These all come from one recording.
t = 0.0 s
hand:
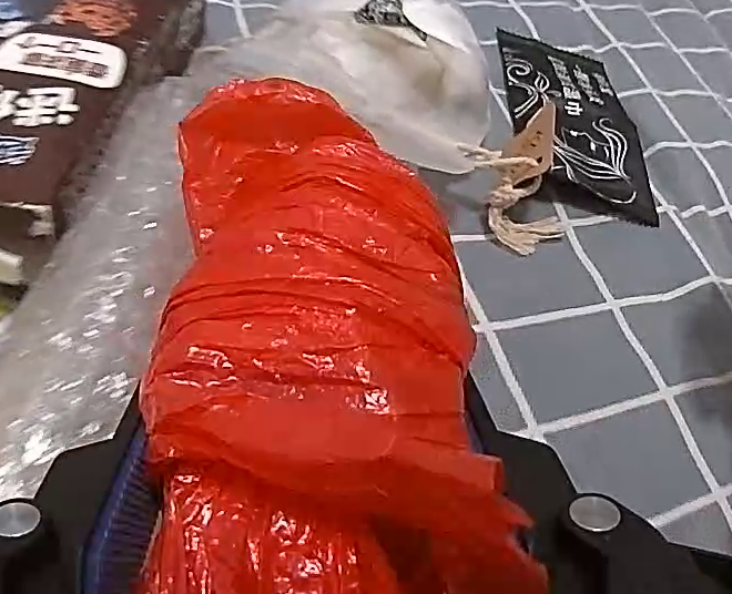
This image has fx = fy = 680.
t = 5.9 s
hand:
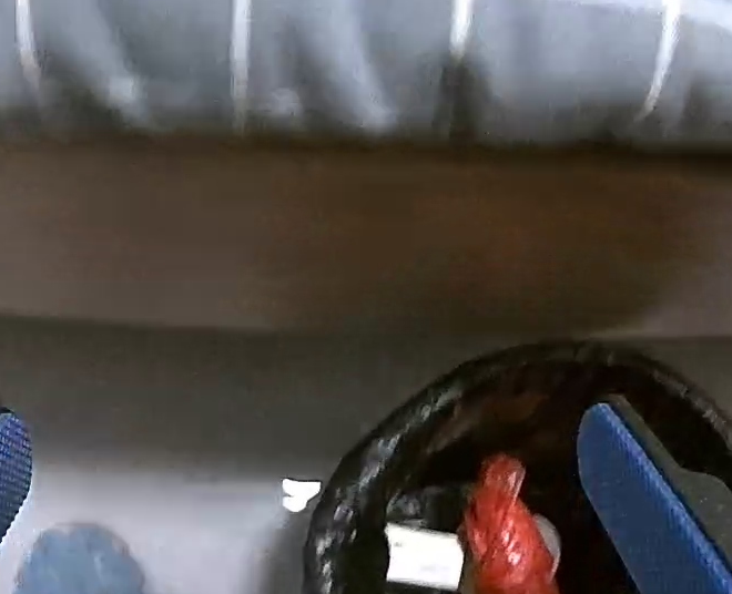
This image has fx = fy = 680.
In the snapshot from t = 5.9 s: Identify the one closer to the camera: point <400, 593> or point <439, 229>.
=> point <439, 229>
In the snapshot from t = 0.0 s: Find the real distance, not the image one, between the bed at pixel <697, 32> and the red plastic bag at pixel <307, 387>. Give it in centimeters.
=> About 38.7 centimetres, straight-line.
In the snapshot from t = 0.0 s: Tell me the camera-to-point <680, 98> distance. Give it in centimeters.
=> Estimated at 31.2 centimetres.
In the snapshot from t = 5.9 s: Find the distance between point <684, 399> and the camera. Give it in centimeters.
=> Roughly 36.5 centimetres from the viewpoint.
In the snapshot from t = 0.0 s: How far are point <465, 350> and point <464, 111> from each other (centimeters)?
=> The distance is about 17.0 centimetres.
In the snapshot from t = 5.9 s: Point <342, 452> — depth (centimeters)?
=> Looks like 57.3 centimetres.
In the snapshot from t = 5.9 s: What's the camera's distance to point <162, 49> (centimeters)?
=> Approximately 13.4 centimetres.
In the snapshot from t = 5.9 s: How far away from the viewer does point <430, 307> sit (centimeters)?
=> The depth is 31.6 centimetres.
